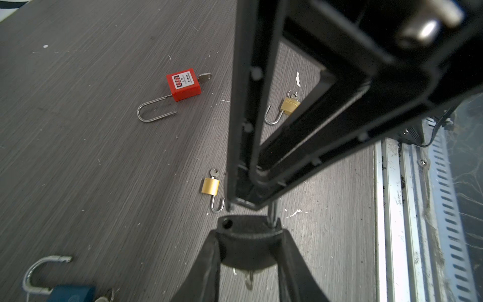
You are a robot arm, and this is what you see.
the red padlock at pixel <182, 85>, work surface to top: 0.02 m
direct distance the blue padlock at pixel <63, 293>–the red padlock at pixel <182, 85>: 0.26 m
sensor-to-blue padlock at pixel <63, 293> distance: 0.17 m
